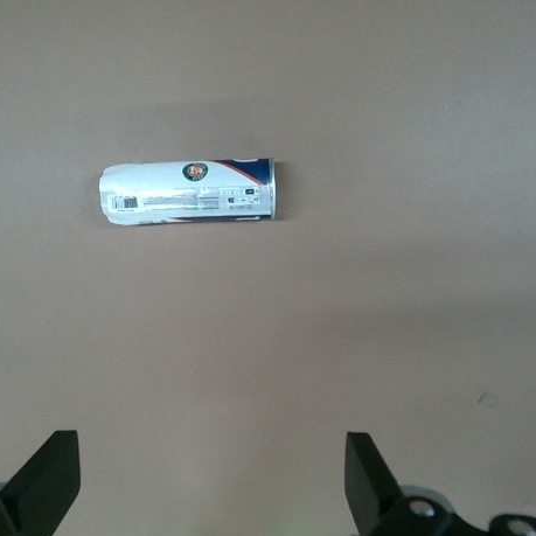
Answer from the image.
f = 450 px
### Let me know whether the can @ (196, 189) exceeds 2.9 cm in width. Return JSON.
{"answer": true}

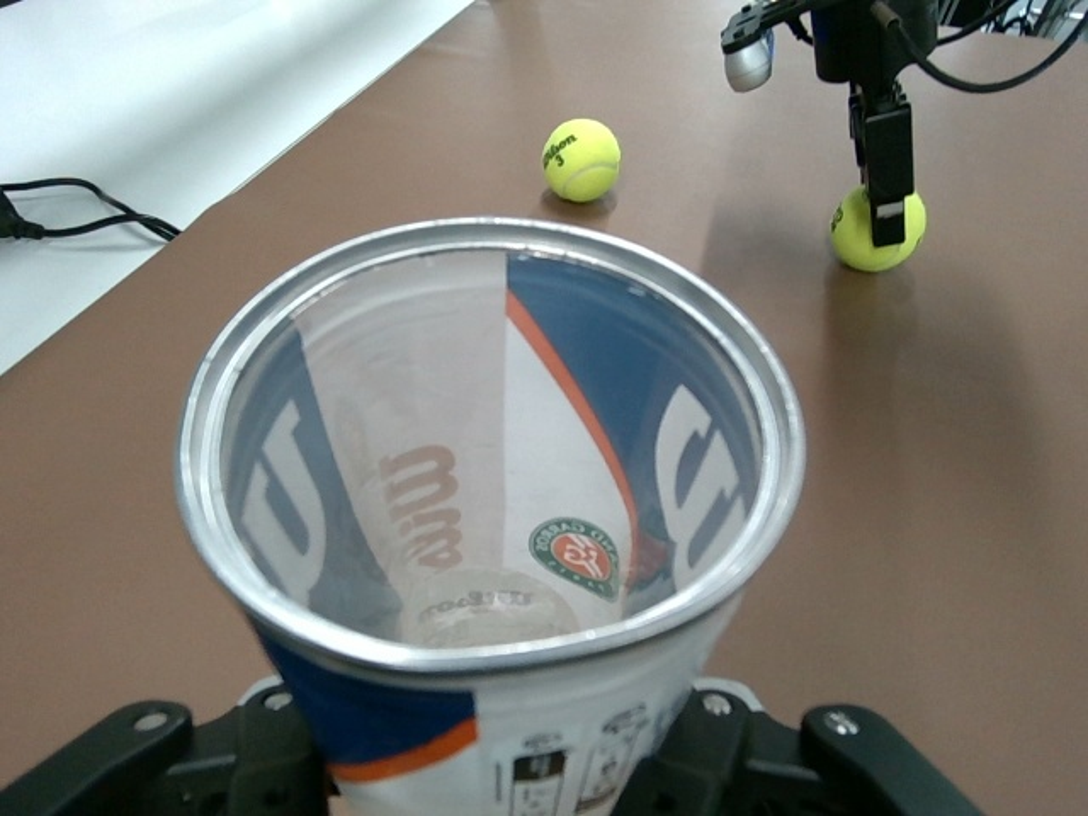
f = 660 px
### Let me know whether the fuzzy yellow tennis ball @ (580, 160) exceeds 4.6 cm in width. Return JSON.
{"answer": true}

